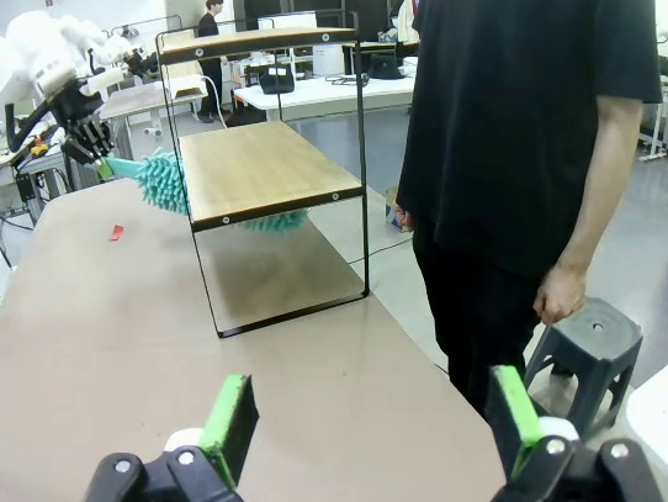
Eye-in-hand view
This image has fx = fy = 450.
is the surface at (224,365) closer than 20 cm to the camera no
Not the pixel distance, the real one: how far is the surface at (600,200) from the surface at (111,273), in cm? Roughly 76.5 cm.
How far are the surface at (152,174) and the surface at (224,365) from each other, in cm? approx 35.2 cm
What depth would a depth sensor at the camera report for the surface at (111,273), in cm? The surface at (111,273) sits about 69.8 cm away.
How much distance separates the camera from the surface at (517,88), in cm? Around 51.6 cm.
